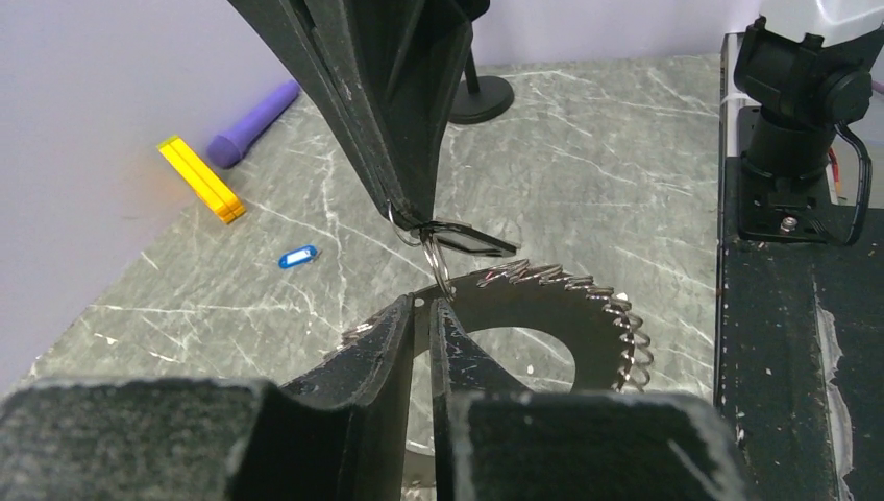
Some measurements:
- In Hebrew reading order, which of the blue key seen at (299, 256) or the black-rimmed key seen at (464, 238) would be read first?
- The black-rimmed key
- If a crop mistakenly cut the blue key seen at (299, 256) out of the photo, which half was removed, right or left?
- Left
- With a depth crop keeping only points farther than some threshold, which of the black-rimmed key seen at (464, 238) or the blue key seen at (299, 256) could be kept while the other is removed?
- The blue key
